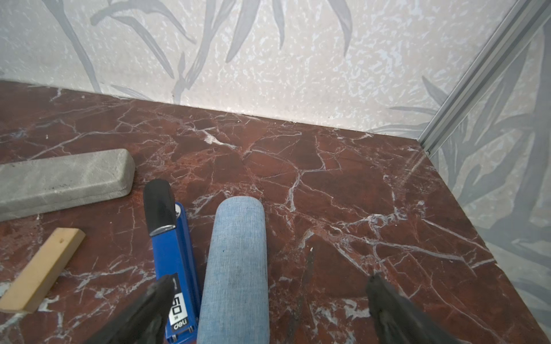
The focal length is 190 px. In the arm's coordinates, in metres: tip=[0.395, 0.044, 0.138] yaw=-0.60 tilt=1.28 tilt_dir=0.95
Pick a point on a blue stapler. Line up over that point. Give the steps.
Blue stapler: at (174, 259)
Going straight down, the gripper lands at: (257, 328)
Error right in the image ≈ -0.079 m
Error up in the image ≈ 0.046 m
Image right, in the arm's axes = (cos(yaw), sin(yaw)) = (cos(-0.60), sin(-0.60)) = (0.825, -0.565)
Image up, in the arm's axes = (-sin(yaw), cos(yaw)) = (0.565, 0.825)
Move = error right × image right + error up × image up = -0.079 × (0.825, -0.565) + 0.046 × (0.565, 0.825) = (-0.039, 0.083) m
Target = tip + move = (0.395, 0.044) + (-0.039, 0.083) = (0.356, 0.127) m
Distance to move = √((-0.039)² + 0.083²) = 0.092 m
Lined up to begin with (within 0.02 m)? 0.092 ≥ 0.02, so no
